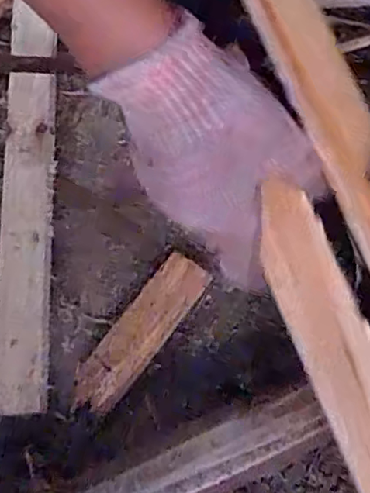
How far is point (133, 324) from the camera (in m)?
0.488
